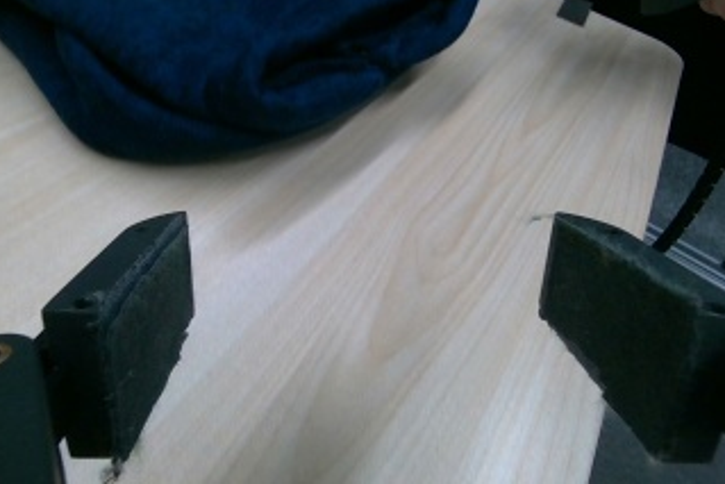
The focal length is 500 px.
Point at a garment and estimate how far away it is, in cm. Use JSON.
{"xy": [219, 42], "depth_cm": 19.3}
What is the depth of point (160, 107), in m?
0.173
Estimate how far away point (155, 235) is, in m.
0.084
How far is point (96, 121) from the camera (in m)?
0.177
